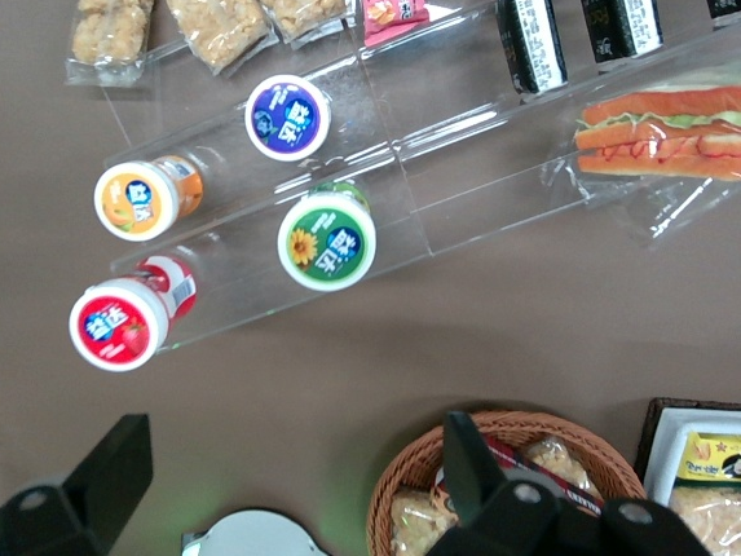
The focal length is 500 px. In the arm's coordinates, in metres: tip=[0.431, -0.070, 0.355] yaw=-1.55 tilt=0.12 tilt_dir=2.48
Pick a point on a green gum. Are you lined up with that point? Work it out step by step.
Green gum: at (327, 241)
Spot straight below the gripper: (334, 288)
Error right in the picture ≈ -0.003 m
Error up in the picture ≈ 0.028 m
Picture right, in the arm's axes = (cos(yaw), sin(yaw)) = (cos(-1.55), sin(-1.55)) = (0.021, -1.000)
Picture up, in the arm's axes = (-sin(yaw), cos(yaw)) = (1.000, 0.021)
Move = error right × picture right + error up × picture up = -0.003 × (0.021, -1.000) + 0.028 × (1.000, 0.021) = (0.028, 0.004) m
Target = tip + move = (0.431, -0.070) + (0.028, 0.004) = (0.459, -0.066) m
Distance to move = √(0.028² + 0.004²) = 0.028 m
Lined up (within 0.02 m)? 0.028 ≥ 0.02, so no
